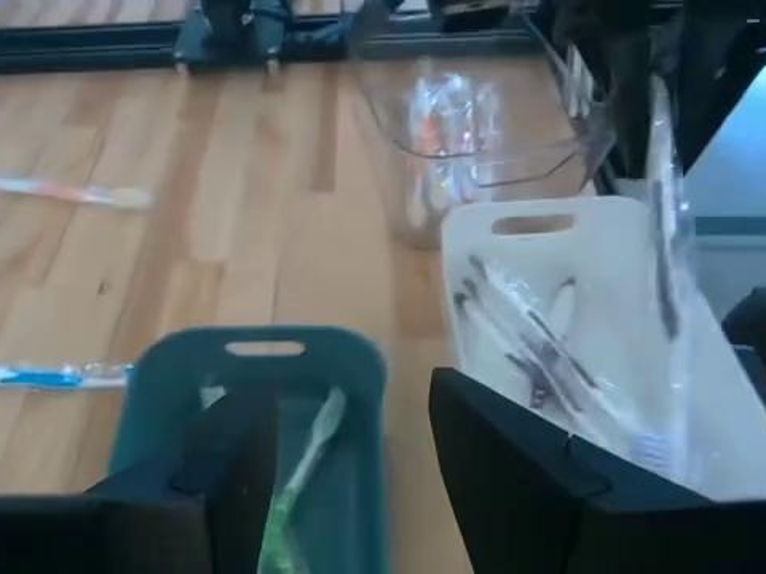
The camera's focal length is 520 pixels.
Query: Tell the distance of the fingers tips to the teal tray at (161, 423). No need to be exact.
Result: approx 0.23 m
